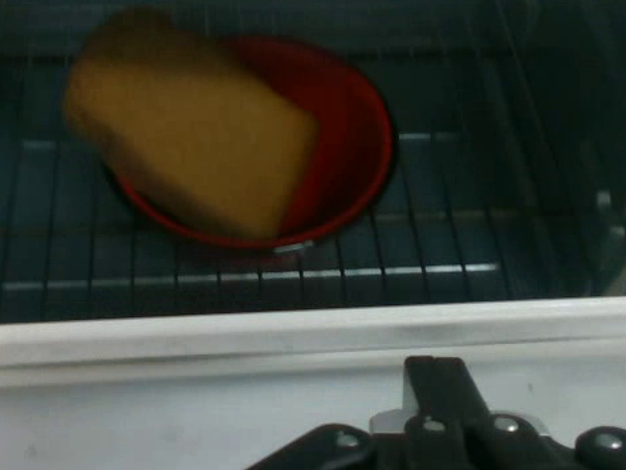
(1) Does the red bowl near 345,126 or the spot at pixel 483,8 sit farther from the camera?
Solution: the spot at pixel 483,8
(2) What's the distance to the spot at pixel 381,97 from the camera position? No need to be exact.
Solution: around 18 inches
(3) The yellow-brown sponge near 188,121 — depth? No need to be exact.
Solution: around 17 inches
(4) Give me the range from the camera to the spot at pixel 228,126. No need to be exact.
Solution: around 17 inches
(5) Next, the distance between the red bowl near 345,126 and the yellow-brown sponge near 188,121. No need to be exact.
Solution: around 4 inches
